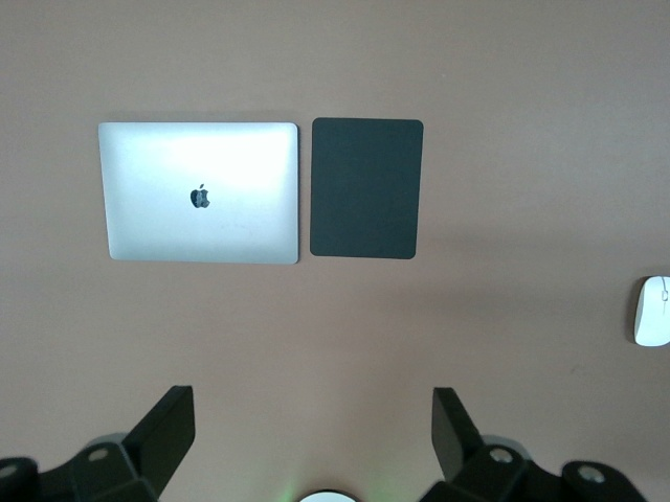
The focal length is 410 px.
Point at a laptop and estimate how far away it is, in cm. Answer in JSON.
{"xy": [205, 190], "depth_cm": 61.6}
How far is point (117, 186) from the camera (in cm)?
62.2
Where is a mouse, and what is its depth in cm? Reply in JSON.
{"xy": [652, 318], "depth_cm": 61.1}
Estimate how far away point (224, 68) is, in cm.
58.7
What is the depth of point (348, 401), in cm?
68.0
